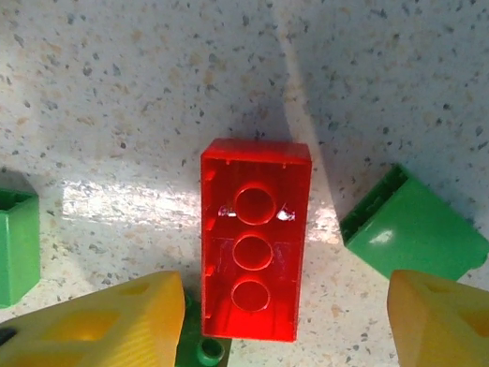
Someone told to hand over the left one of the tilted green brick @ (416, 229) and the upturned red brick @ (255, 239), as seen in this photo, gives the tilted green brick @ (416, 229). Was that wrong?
yes
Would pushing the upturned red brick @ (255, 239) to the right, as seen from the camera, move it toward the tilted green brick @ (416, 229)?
yes
